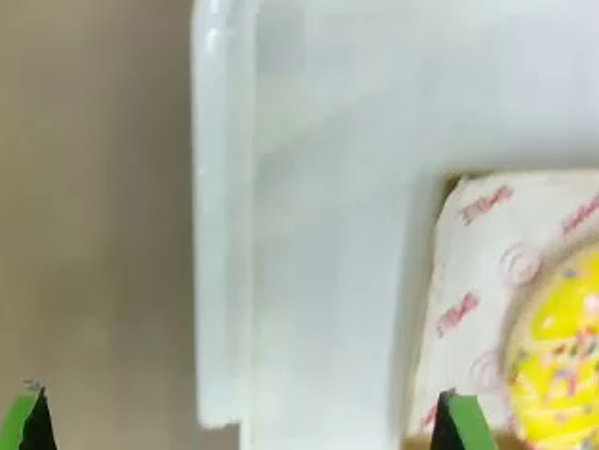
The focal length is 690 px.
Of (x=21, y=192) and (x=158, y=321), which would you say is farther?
(x=158, y=321)

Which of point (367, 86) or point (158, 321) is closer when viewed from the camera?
point (367, 86)

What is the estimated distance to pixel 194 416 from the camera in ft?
0.893

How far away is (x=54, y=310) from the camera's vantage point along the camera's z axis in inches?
9.88

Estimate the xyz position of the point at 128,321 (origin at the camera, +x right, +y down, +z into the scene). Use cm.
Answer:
(-6.5, 3.7, 25.5)

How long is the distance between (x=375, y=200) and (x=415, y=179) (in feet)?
0.051

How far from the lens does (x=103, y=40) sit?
219 mm

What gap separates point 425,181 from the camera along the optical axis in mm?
237

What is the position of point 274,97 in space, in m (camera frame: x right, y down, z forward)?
(-0.008, -0.041, 0.221)

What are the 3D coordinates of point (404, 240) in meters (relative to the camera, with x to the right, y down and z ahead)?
(0.037, 0.005, 0.244)

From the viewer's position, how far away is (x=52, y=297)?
0.816ft

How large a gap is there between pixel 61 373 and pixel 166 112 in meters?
0.114

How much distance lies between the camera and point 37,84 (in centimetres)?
22.1

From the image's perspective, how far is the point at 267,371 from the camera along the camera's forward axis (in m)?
0.257

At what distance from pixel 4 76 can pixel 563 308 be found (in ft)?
0.689

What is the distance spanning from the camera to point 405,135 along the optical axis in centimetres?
23.1

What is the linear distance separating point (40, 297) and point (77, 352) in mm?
27

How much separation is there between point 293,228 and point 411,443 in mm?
106

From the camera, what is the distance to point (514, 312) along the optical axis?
0.851ft

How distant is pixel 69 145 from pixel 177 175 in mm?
40
